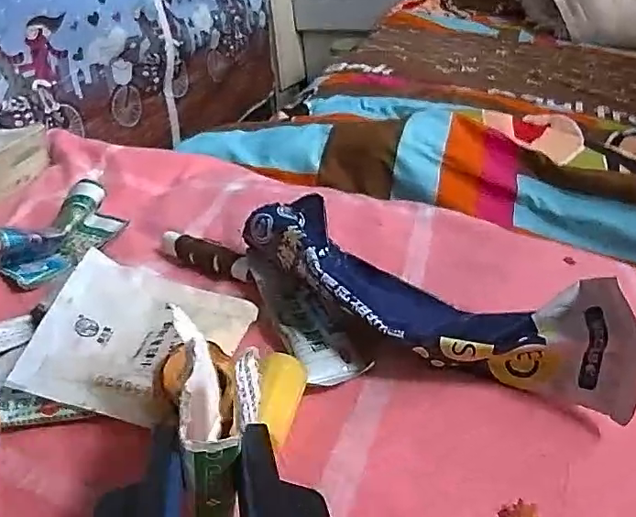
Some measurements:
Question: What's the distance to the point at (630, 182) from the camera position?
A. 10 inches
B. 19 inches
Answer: B

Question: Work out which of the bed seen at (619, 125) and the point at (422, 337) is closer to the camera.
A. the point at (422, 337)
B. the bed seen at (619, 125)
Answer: A

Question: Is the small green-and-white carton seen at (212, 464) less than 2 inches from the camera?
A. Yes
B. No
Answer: B

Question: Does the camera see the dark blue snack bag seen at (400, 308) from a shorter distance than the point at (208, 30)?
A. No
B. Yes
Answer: B

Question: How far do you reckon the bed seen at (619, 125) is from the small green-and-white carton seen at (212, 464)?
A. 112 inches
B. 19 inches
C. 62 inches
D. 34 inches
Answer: D

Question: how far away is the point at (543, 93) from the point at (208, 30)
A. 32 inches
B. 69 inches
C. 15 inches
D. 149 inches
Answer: A

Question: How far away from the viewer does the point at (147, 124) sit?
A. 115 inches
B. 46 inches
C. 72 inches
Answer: B

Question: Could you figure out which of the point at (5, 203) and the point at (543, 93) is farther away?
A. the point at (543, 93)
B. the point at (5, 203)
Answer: A

